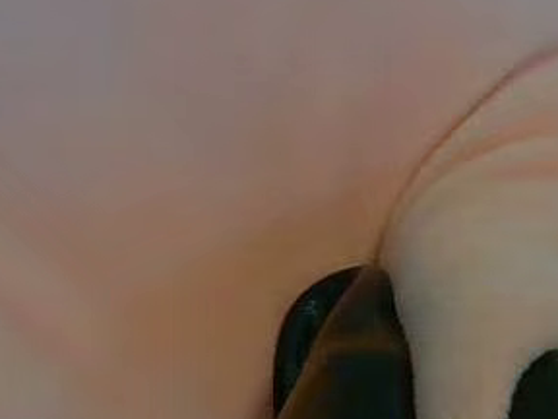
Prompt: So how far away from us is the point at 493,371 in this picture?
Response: Roughly 6.5 centimeters from the viewpoint.

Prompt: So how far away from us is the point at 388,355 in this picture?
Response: Roughly 6.7 centimeters from the viewpoint.

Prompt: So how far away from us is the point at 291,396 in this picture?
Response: Roughly 7.0 centimeters from the viewpoint.

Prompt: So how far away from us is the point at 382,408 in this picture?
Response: Roughly 6.2 centimeters from the viewpoint.

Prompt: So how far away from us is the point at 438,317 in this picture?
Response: Roughly 7.0 centimeters from the viewpoint.

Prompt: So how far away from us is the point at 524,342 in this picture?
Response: Roughly 6.8 centimeters from the viewpoint.

